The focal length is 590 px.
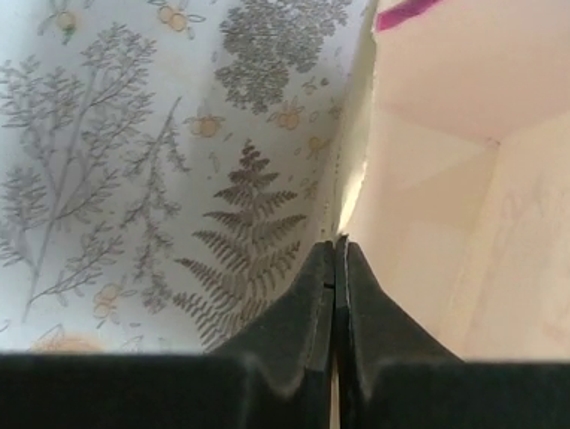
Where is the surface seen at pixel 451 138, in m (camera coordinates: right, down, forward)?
(0.097, -0.044, 0.333)

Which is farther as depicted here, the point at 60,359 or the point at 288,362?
the point at 288,362

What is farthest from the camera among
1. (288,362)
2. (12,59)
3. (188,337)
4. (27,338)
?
(188,337)

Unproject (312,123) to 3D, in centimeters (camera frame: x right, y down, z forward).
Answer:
(1.9, -6.1, 38.8)

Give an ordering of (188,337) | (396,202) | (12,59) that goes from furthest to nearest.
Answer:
1. (188,337)
2. (396,202)
3. (12,59)

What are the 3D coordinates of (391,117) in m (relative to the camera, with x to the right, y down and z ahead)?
(0.061, -0.055, 0.329)

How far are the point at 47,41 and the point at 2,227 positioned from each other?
3.57 inches

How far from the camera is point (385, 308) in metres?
0.099

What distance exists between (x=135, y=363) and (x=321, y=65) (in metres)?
0.367

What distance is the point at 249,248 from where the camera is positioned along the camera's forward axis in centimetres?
37.6

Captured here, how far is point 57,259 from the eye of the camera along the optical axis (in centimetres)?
30.7

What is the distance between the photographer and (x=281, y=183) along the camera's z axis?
1.251ft

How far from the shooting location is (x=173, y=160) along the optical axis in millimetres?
335

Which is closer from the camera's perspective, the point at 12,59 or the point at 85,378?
the point at 85,378

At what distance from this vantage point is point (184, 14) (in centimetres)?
32.3

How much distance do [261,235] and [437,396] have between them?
348 mm

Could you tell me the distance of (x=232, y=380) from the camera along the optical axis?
0.115 ft

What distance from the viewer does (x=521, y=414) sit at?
3.2 centimetres

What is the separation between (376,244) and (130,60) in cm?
16.7

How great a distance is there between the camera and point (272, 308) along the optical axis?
101 mm

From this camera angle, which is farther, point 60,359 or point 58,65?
point 58,65

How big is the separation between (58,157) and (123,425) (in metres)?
0.287

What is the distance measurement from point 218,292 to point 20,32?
17.9 centimetres
